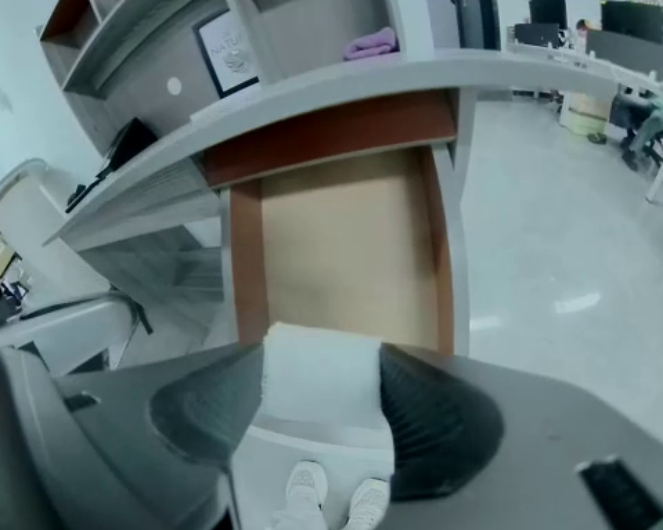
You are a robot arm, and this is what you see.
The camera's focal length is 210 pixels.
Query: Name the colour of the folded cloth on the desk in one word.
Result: Purple
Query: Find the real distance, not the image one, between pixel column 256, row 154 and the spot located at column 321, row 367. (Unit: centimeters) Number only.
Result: 15.3
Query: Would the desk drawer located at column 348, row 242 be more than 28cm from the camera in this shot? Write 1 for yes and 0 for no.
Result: 0
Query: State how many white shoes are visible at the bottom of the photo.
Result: Two shoes
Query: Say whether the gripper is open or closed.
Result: The gripper is open, with its two fingers apart.
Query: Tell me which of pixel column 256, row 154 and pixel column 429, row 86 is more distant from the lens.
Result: pixel column 256, row 154
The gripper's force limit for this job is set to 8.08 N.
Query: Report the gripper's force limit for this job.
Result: The gripper's force limit is 8.08 N.
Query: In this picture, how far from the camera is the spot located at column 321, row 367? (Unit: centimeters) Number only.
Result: 9.4
